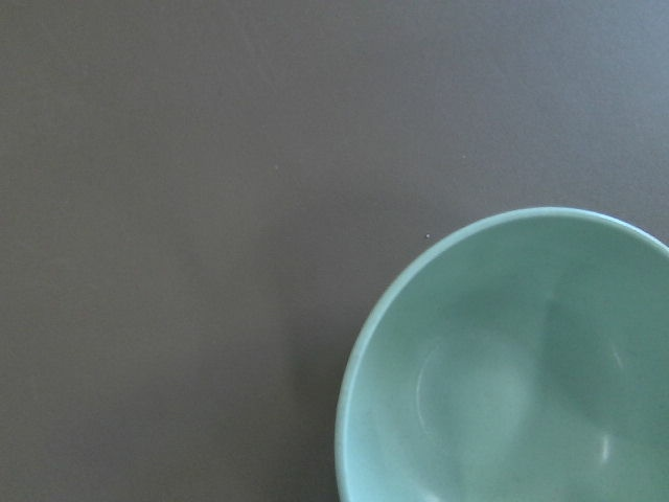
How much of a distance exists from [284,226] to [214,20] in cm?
8.6

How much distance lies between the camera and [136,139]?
0.185 meters

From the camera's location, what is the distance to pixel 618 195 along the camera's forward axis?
212mm

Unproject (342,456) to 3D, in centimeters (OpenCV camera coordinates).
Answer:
(0.2, 5.7, 13.7)

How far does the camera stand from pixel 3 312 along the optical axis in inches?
6.87

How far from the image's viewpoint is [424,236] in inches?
7.83

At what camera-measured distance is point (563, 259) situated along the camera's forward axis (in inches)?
6.88

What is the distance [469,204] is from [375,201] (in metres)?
0.040

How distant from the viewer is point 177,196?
7.31 inches

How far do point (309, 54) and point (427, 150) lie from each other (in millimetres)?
61

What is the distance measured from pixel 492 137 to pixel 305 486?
0.160m

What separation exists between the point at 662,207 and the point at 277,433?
19.2cm

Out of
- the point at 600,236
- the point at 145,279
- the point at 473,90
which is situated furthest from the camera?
the point at 473,90

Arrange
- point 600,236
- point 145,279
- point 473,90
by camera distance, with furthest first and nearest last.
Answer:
point 473,90 → point 145,279 → point 600,236

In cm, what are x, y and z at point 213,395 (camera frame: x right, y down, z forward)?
(-4.6, 5.4, 18.3)

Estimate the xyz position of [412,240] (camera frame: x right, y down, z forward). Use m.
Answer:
(0.032, -0.005, 0.198)

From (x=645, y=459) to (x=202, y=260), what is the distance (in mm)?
184

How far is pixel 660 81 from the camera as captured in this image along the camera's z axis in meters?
0.218

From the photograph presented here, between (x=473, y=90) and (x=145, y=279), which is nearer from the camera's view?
(x=145, y=279)

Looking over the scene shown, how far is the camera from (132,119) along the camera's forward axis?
185mm

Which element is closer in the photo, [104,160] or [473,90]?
[104,160]

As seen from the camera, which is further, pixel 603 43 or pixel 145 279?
pixel 603 43

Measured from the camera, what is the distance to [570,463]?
0.629 feet
